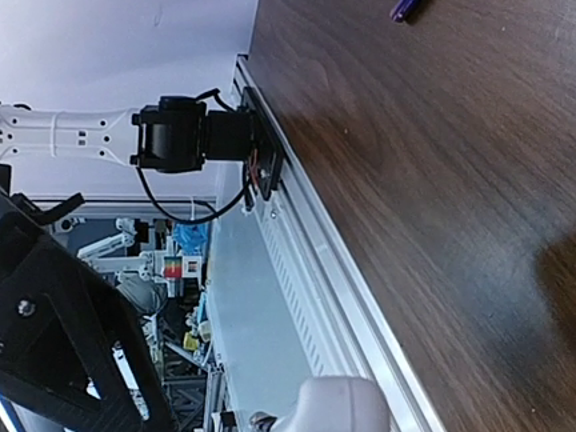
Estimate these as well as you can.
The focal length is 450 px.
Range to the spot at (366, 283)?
309 mm.
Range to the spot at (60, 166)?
732 mm.
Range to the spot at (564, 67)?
148 mm.
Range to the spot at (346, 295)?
337 mm.
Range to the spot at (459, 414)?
207 mm.
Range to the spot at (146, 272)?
1450 mm.
